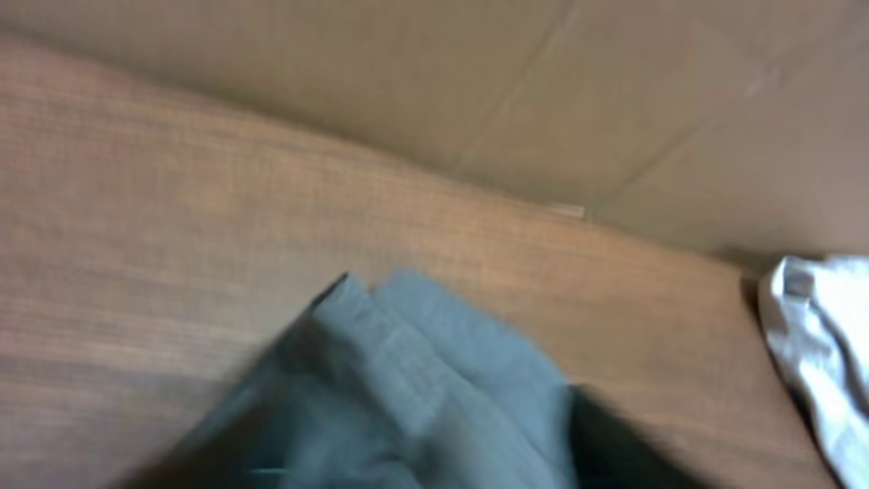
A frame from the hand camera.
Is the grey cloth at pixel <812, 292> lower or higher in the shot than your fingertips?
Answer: higher
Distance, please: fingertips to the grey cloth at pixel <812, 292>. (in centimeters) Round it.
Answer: 41 centimeters
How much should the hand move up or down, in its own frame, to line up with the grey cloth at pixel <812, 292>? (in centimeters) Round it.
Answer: down by 12 centimeters
